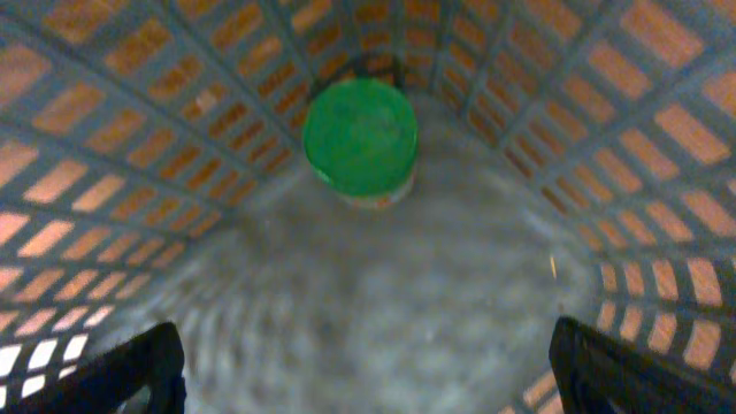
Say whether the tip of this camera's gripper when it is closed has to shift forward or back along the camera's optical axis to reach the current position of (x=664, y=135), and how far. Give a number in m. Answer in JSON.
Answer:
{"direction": "forward", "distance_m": 0.047}

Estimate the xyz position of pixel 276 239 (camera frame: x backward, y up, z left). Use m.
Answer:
(-0.290, -0.025, 0.072)

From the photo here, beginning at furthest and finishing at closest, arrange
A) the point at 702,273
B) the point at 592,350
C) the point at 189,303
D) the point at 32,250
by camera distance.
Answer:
the point at 189,303, the point at 32,250, the point at 702,273, the point at 592,350

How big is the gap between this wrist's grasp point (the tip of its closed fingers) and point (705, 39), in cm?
13.0

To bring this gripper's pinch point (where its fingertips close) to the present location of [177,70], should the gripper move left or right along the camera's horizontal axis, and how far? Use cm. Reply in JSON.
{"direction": "left", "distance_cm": 8.4}

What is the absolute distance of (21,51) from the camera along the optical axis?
123 millimetres

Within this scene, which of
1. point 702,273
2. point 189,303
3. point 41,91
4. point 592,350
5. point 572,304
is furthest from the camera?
point 189,303

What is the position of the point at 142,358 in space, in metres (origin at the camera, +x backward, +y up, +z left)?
(-0.077, -0.032, 0.048)

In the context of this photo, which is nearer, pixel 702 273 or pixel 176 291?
pixel 702 273

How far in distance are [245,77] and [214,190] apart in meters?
0.09

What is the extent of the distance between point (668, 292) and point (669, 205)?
0.05 meters

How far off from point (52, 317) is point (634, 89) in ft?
1.12

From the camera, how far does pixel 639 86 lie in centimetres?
13.6

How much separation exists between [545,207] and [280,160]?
193 millimetres

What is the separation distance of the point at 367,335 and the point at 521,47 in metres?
0.21

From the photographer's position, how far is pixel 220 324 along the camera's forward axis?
28.7 centimetres

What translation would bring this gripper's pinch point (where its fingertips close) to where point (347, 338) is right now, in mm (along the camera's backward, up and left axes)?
(-179, -63, 15)

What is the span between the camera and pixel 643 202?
17.7 centimetres

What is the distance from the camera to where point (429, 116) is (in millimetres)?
285

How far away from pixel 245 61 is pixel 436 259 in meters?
0.18

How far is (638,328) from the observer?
201 mm

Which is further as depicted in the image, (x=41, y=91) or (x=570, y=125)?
(x=570, y=125)

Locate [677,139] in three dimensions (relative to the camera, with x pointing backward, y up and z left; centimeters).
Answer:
(-13.8, 2.6, -11.6)

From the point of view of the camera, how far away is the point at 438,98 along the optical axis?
276 mm

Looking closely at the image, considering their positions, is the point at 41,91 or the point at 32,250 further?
the point at 32,250

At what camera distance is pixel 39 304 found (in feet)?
0.73

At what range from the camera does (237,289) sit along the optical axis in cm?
28.9
